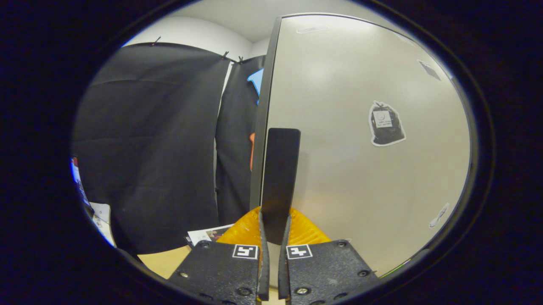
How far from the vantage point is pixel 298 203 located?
0.464 feet

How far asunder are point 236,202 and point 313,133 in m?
0.845

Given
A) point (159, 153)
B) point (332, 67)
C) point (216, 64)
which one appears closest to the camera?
point (332, 67)

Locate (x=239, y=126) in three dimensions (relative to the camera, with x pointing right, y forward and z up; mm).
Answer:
(-207, 811, 208)

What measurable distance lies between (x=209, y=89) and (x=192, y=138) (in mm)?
371

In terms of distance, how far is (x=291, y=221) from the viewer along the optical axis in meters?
0.108

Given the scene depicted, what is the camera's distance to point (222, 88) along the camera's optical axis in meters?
0.783

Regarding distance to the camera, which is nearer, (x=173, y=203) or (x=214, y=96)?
(x=173, y=203)

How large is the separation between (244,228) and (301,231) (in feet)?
0.151

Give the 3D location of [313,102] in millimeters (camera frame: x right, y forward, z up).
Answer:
(44, 132, 65)

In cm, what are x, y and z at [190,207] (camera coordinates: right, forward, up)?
(-51.8, 67.9, -37.1)

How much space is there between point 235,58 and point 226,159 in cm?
90.9

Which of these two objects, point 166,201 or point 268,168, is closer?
point 268,168

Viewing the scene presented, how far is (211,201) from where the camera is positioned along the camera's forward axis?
0.829 metres

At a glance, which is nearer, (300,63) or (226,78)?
(300,63)

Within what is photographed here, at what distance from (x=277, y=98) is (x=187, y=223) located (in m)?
0.942

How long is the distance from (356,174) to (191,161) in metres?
0.798

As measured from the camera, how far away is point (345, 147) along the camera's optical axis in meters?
0.119

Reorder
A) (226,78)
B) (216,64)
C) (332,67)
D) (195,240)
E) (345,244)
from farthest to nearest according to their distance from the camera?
(226,78), (216,64), (195,240), (332,67), (345,244)

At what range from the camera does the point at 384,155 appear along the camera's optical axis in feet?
0.327

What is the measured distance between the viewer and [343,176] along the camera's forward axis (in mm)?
120

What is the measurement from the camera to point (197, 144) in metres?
0.712

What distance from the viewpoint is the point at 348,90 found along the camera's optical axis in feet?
0.371
